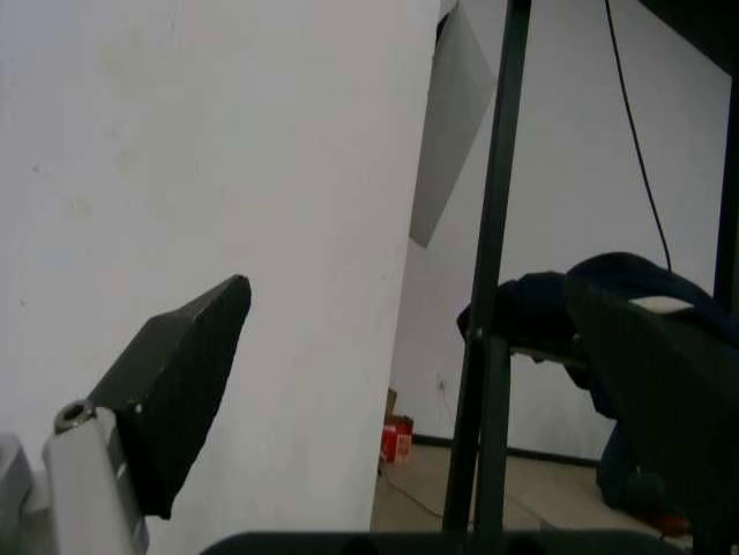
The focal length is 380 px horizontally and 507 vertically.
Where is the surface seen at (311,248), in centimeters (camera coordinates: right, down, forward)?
(-3.6, -1.5, 24.6)

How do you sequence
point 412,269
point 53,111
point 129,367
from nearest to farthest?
point 129,367, point 53,111, point 412,269

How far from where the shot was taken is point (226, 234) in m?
0.227

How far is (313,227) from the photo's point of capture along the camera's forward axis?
0.247 metres

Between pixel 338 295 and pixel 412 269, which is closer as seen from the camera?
pixel 338 295

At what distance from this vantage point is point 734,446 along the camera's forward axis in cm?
6.7

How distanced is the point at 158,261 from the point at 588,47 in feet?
9.255

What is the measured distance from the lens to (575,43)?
2.301m

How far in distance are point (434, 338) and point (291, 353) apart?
217.8 centimetres

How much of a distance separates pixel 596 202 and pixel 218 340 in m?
2.748

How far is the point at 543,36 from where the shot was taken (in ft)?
7.301

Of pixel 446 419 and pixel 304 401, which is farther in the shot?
pixel 446 419

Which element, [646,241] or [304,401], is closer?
[304,401]

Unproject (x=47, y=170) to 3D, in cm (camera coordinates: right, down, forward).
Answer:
(-16.8, -4.3, 19.7)

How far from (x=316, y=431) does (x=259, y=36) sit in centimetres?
19.3

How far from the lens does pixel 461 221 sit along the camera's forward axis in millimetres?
2253

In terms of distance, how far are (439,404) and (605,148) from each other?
162.8 centimetres

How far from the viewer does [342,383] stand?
0.823ft

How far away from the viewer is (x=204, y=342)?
9.0 centimetres

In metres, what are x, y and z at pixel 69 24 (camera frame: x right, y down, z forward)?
(-0.160, -0.103, 0.202)

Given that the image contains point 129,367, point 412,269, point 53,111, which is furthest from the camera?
point 412,269

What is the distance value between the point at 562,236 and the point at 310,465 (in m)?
2.413

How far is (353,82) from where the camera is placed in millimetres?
258
